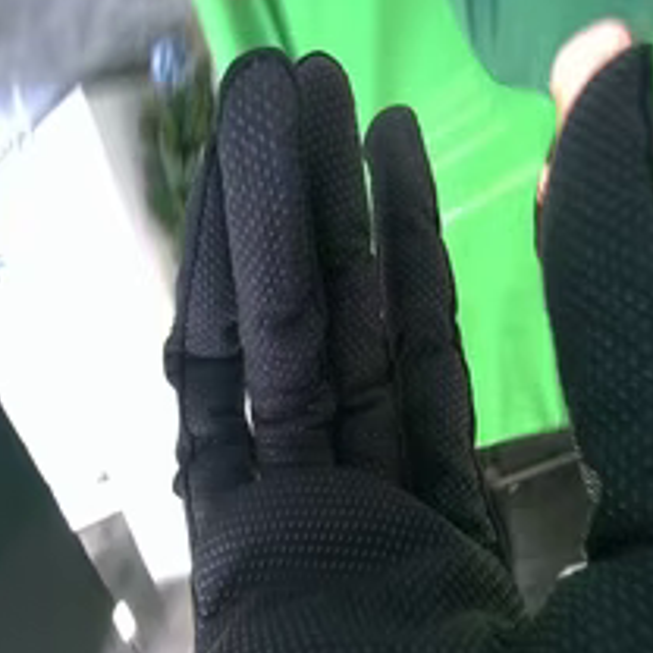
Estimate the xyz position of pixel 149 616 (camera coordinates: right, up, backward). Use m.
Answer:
(-1.268, -1.170, -2.559)

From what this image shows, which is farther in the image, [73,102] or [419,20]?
[73,102]

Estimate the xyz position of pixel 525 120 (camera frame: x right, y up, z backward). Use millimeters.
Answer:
(594, 345, -1029)

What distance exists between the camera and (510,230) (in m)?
1.111

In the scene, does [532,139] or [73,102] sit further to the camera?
[73,102]

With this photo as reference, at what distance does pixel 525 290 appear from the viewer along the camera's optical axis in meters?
1.145

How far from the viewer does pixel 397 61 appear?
41.85 inches

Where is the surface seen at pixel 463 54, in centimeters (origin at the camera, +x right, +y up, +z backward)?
(40.1, 44.8, -102.2)

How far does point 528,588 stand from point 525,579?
0.123 ft

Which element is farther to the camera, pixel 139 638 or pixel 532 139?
pixel 139 638

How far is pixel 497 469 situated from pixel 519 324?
1472mm

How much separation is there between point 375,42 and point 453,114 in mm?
268

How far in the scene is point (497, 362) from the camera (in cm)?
121.8

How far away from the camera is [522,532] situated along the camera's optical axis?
7.019ft

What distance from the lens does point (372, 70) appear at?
3.546ft

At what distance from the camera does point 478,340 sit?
1.212 metres

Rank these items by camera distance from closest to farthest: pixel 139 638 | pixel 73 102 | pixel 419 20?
pixel 419 20 < pixel 73 102 < pixel 139 638

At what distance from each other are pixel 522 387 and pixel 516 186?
0.407 metres

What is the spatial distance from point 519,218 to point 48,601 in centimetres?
127.7

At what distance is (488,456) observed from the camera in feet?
8.001

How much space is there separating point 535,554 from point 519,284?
1364 mm

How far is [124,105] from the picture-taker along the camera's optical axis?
1.734 metres

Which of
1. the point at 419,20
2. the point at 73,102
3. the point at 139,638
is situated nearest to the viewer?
the point at 419,20
